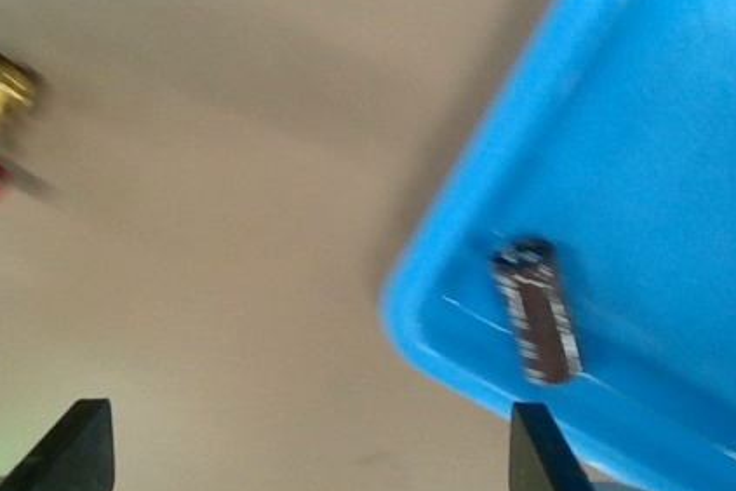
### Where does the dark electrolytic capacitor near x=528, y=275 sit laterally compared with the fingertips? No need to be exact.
right by 84 millimetres

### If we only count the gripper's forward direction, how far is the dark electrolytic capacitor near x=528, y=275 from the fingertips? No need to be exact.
about 123 millimetres

